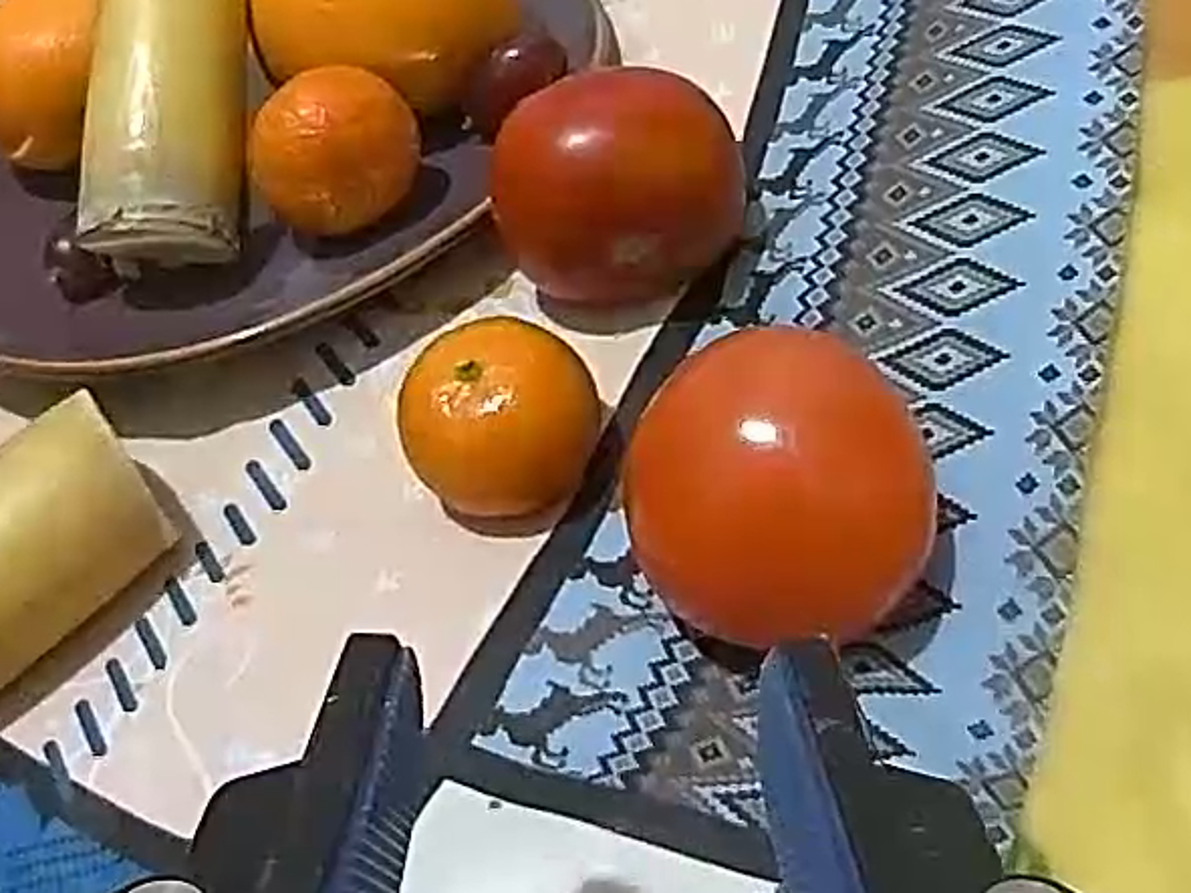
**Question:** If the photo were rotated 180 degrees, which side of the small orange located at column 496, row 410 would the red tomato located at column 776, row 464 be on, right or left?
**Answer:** Left

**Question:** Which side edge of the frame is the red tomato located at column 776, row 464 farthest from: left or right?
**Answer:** Left

